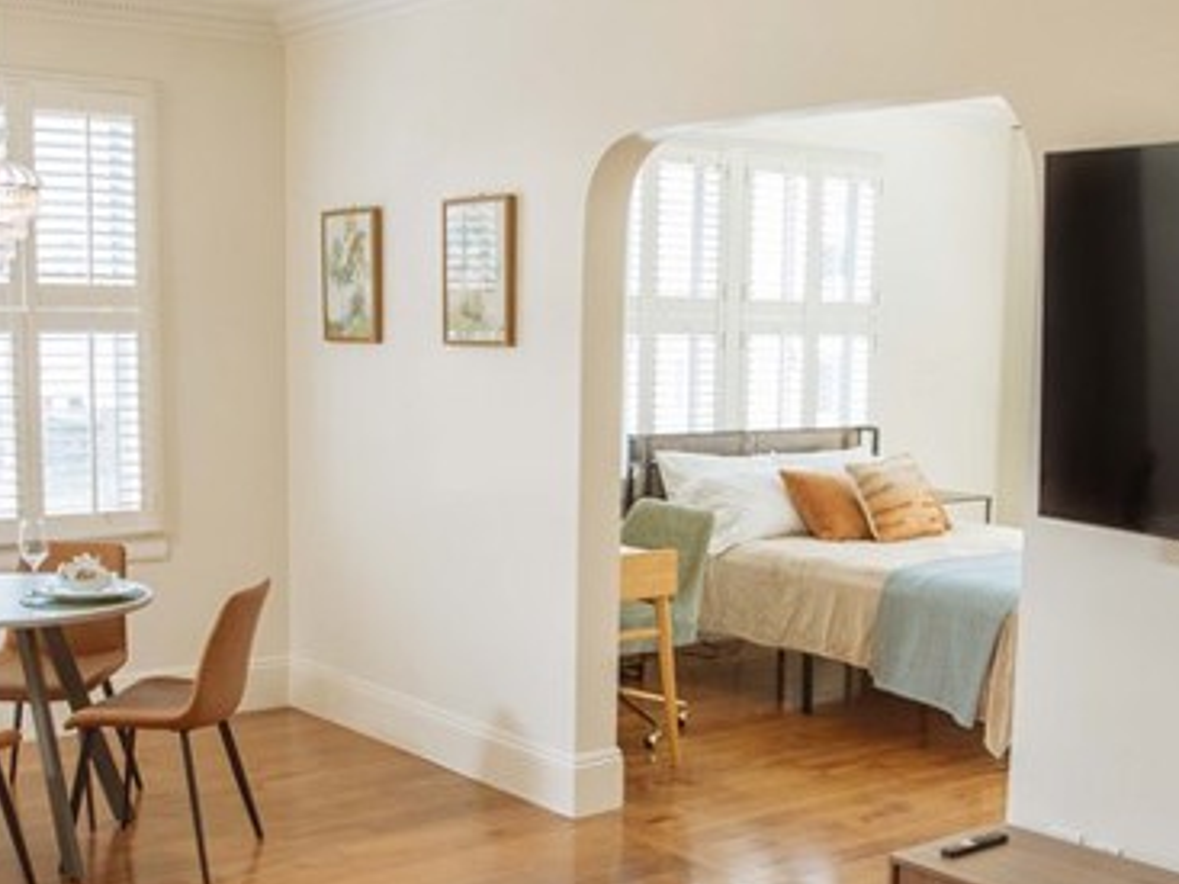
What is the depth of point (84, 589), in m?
4.785
